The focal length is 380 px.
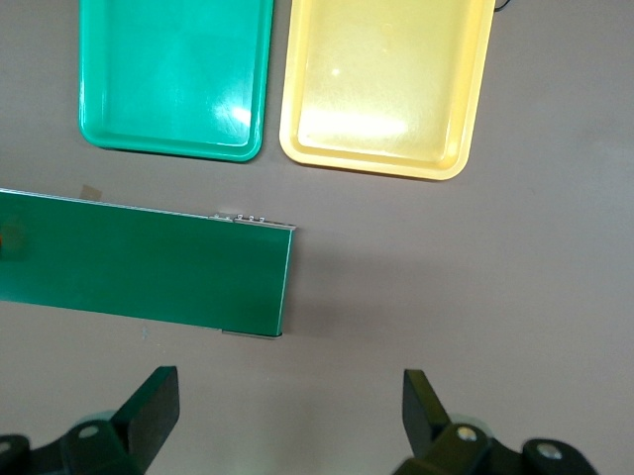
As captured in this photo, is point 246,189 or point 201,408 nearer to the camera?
point 246,189

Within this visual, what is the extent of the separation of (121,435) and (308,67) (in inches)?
20.45

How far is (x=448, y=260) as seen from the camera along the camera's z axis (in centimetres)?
58.2

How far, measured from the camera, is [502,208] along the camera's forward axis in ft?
1.870

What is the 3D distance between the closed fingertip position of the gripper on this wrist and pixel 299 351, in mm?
455

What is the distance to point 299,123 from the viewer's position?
54.6 cm

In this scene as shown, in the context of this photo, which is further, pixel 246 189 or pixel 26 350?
pixel 26 350

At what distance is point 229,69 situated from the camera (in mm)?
534

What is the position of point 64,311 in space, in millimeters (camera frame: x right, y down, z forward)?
(-395, 112, 589)

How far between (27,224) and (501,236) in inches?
26.12

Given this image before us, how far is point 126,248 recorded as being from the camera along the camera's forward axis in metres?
0.503

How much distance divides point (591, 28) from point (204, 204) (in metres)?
0.602

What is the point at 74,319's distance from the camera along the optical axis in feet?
1.941

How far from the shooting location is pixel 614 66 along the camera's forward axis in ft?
1.769

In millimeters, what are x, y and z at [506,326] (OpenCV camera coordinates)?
(294, 137, 599)

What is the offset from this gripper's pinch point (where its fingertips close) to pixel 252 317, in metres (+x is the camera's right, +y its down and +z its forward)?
(-0.081, 0.047, 0.358)

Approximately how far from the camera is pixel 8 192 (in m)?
0.493

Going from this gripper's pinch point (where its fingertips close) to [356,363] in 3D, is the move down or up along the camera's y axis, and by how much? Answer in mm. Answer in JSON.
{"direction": "down", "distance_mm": 138}

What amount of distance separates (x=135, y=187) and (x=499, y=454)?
57.5 cm

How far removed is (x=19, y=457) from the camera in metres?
0.097

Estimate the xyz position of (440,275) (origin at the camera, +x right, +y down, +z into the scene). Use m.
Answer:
(0.184, 0.056, 0.585)

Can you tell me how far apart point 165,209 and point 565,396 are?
699 mm

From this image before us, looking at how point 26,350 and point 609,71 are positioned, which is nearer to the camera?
point 609,71

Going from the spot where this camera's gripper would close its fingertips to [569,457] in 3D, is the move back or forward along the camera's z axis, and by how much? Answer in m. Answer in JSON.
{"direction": "back", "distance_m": 0.072}

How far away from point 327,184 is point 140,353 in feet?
1.298
